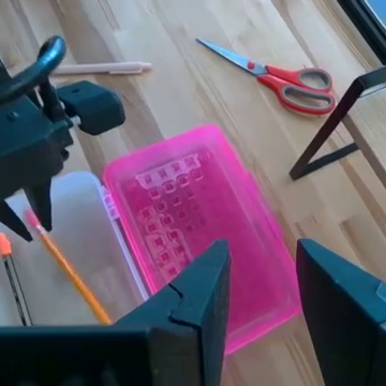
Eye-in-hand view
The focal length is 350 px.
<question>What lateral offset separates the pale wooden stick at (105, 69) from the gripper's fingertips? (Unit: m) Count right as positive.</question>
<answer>-0.165</answer>
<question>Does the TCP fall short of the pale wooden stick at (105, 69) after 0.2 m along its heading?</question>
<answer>yes</answer>
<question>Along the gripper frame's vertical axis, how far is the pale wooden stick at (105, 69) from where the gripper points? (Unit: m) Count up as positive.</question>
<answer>+0.051</answer>
